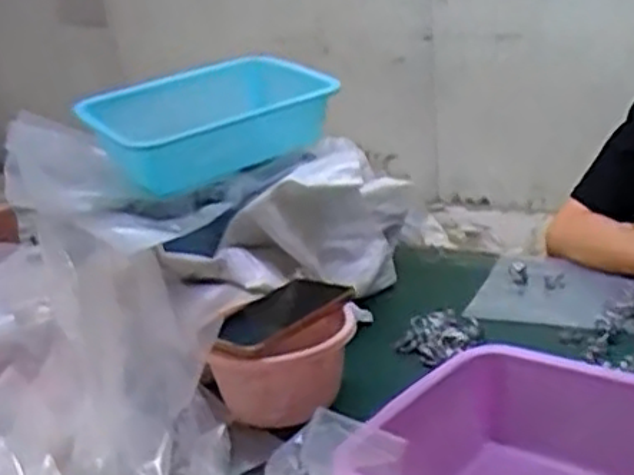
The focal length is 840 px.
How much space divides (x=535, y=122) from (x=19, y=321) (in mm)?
1384

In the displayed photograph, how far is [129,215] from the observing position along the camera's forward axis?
34.69 inches

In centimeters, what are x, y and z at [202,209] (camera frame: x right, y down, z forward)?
(-11.4, -2.8, 84.3)

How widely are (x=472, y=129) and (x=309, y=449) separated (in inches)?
55.69

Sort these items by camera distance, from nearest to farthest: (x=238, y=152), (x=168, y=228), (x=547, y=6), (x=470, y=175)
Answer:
(x=168, y=228), (x=238, y=152), (x=547, y=6), (x=470, y=175)

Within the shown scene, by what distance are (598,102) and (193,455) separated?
1.463 m

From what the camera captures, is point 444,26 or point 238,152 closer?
point 238,152

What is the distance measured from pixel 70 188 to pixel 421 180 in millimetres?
1278

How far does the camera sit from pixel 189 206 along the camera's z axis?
87.0cm

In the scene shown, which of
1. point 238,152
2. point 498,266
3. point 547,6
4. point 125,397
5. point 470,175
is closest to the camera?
point 125,397

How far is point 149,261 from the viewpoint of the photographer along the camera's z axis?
81.9cm

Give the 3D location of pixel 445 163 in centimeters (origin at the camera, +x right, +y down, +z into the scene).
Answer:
(31.0, -17.7, 201.9)

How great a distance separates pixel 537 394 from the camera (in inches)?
26.93

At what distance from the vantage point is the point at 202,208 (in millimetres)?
846

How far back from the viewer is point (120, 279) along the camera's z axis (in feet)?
2.696

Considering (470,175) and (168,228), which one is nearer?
(168,228)

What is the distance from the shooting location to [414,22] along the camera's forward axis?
1.811m

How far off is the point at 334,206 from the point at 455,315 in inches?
7.27

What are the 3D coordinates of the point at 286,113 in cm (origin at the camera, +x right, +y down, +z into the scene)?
(-3.2, -13.2, 89.9)

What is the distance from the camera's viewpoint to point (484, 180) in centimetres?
198.1

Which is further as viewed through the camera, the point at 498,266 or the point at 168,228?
the point at 498,266

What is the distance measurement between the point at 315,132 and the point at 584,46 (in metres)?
1.048

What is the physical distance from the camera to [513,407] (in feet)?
2.265
